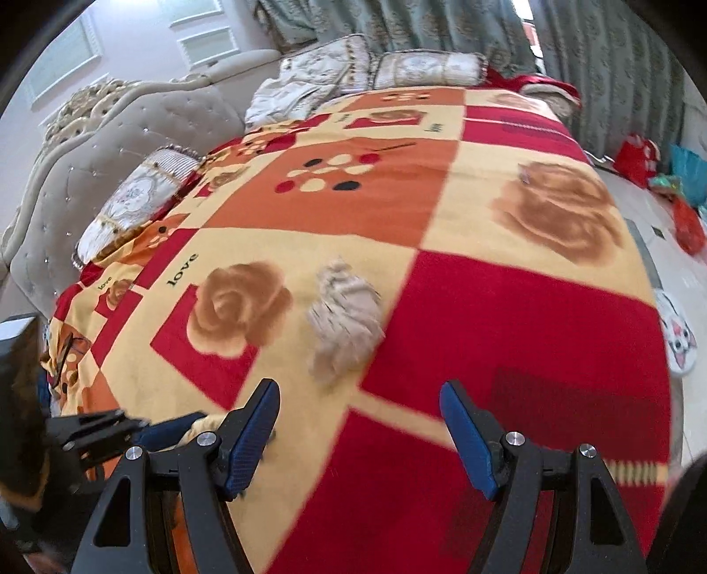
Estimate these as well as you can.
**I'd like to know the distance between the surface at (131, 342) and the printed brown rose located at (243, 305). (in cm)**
around 18.4 centimetres

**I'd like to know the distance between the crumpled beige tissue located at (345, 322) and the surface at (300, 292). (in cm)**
around 7.9 centimetres

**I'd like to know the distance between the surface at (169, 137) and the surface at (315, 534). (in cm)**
around 145.3 centimetres

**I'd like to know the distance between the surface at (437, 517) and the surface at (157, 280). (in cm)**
around 41.2 centimetres

